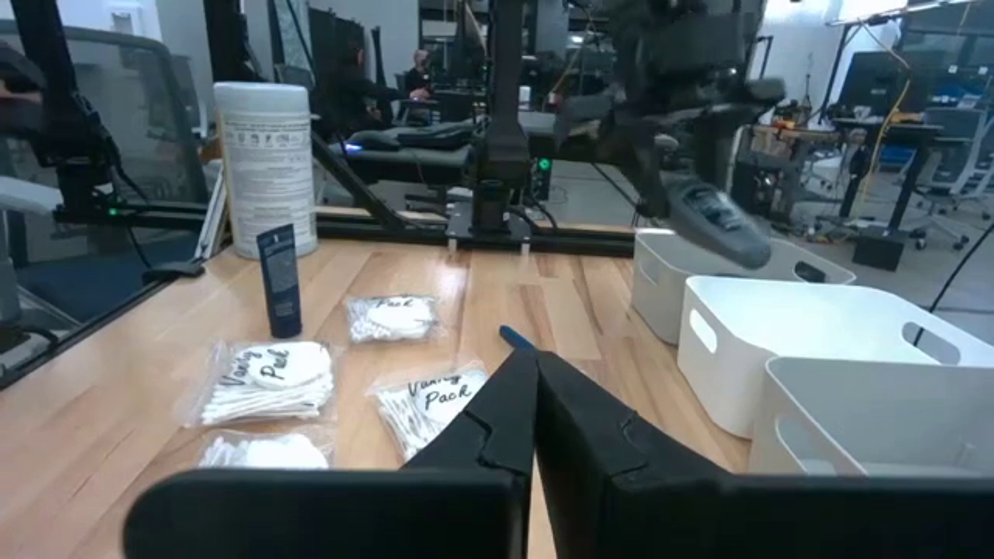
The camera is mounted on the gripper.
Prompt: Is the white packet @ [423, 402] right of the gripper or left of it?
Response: Left, I think.

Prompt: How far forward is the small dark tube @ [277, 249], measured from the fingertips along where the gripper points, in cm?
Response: About 32.5 cm, forward only.

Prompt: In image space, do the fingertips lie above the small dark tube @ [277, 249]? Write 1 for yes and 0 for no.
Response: 0.

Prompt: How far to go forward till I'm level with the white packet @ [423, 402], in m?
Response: 0.204 m from the fingertips.

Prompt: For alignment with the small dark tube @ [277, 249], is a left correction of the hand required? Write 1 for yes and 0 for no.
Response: 1

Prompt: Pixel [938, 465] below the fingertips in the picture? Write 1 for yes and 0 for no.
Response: 1.

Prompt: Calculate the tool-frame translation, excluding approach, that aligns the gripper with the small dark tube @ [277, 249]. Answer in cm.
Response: The gripper should go 20.0 cm left and 7.1 cm down.

